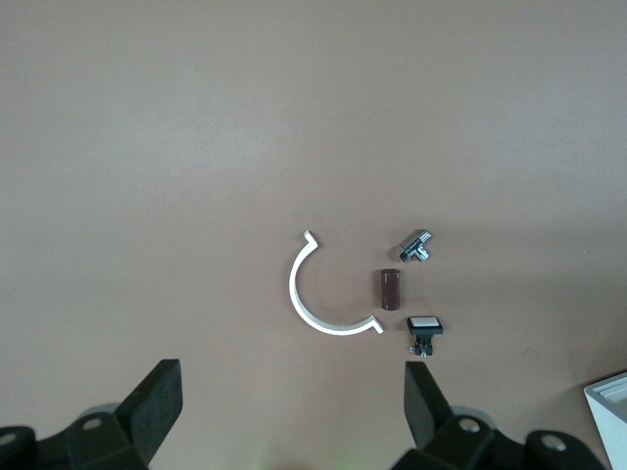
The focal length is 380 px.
[INFO] gripper advance to level with the brown cylinder: 0.42 m.
[INFO] left/right shift for the brown cylinder: Right: 0.12 m.
